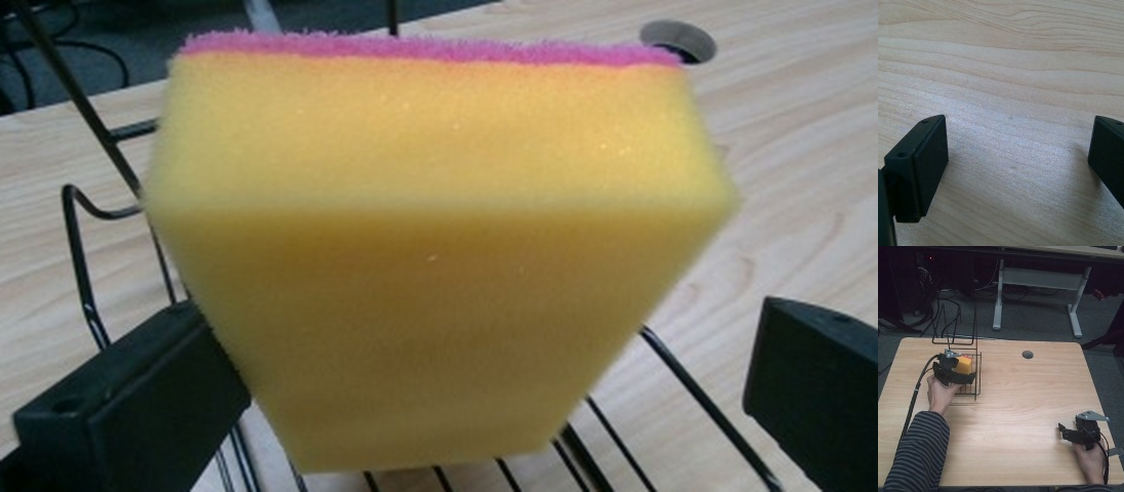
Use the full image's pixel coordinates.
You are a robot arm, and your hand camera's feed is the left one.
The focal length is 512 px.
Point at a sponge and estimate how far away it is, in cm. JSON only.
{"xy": [435, 251], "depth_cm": 6.2}
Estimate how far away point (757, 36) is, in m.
0.338
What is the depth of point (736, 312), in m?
0.220
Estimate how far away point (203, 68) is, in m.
0.062
